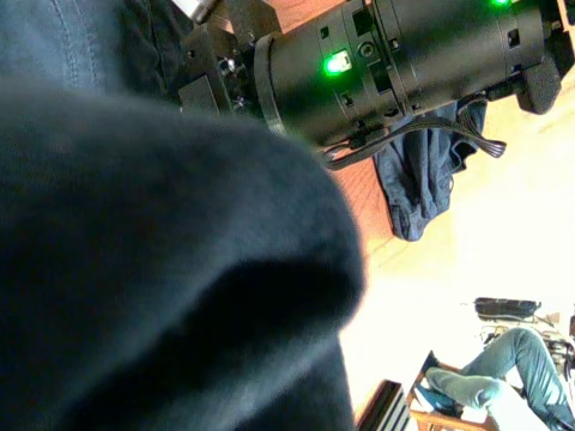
### How far does pixel (421,392) lie from the point of view of this shot?
183.9 centimeters

### How far does pixel (347,109) lie from the point of view of this shot?
15.5 centimeters

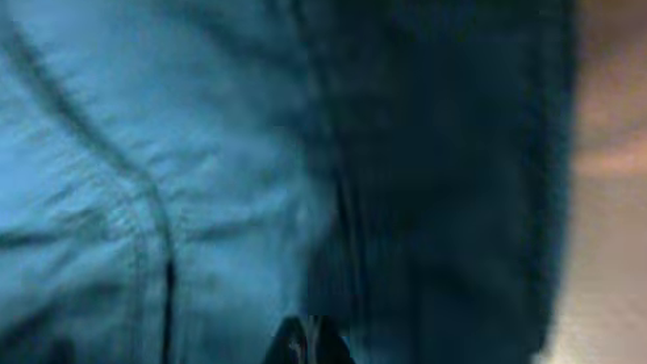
### How far does the blue fabric at (84,130) lie from the point of view of this shot?
13.8 centimeters

### How far does pixel (115,254) lie from the point of view of this shot?
15.6 centimeters

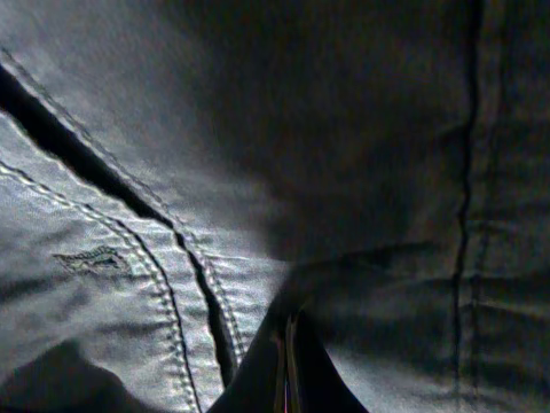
### How far does the stitched denim at (378,138) lie from the point of view of this shot?
7.5 centimeters

### How far does pixel (366,124) lie from the point of view of this shot?
7.4 centimeters

